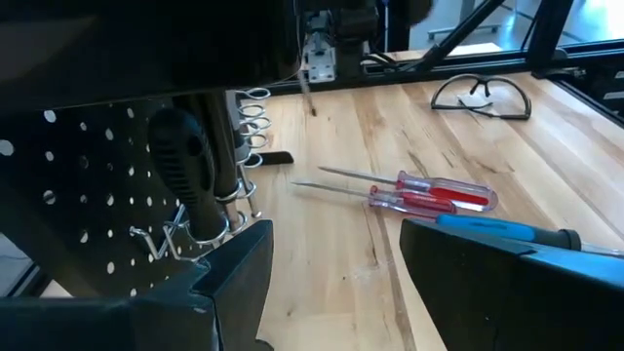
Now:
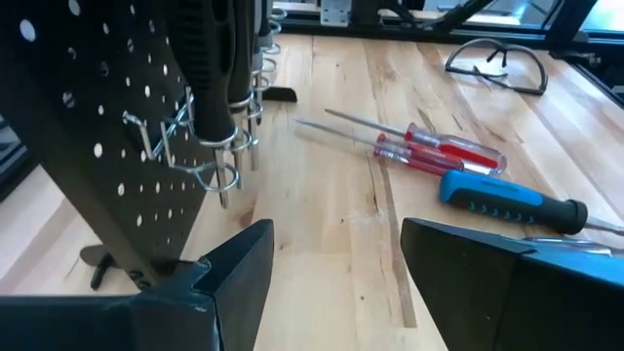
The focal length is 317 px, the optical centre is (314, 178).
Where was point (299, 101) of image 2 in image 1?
[296, 161]
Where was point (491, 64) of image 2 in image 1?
[475, 96]
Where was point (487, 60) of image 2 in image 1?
[470, 93]
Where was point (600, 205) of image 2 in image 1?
[599, 227]
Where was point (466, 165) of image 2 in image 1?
[458, 205]
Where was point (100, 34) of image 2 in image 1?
[105, 173]
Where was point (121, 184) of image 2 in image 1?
[133, 289]
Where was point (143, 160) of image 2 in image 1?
[151, 261]
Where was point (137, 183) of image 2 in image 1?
[148, 283]
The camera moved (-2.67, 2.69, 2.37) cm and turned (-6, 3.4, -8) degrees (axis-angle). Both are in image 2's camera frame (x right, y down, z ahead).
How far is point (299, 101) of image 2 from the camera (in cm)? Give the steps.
Match in image 1: (296, 161)
Lens distortion: small
Corrected for the turn = (296, 161) rotated by (6, -3.4, 8) degrees = (282, 124)
Parallax in y = 124 - 101 = 23 px
Pixels from centre = 124 - 178 = -54 px
Depth = (focal length * move down - pixels from centre * move ahead) / parallax = (317 * 2.69 - (-54) * 2.37) / 23 = (852.73 - (-127.98)) / 23 = 980.71 / 23 = 42.6 cm
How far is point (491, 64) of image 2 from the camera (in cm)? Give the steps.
Match in image 1: (475, 96)
Lens distortion: small
Corrected for the turn = (475, 96) rotated by (6, -3.4, 8) degrees = (468, 85)
Parallax in x = 468 - 491 = -23 px
Pixels from centre = 468 - 314 = 154 px
Depth = (focal length * move right - pixels from centre * move ahead) / parallax = (317 * (-2.67) - 154 * 2.37) / (-23) = (-846.39 - 364.98) / (-23) = -1211.37 / (-23) = 52.7 cm
